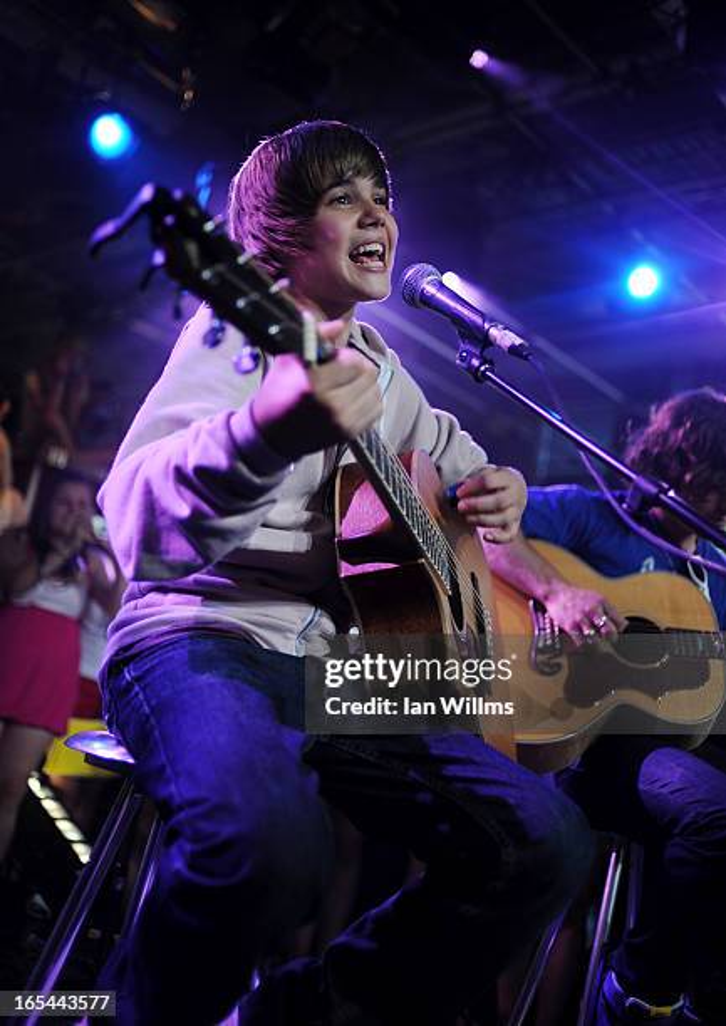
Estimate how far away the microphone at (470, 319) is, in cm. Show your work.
Edges: (404, 270), (523, 359)
Actual size parallel to the image plane ≈ 38.3 cm
Size in the image = sqrt((523 - 404)^2 + (359 - 270)^2) = 149 px
Focal length ≈ 890 px
Distance from the camera = focal length * actual size / size in the image = 890 * 38.3 / 149 = 228.8 cm
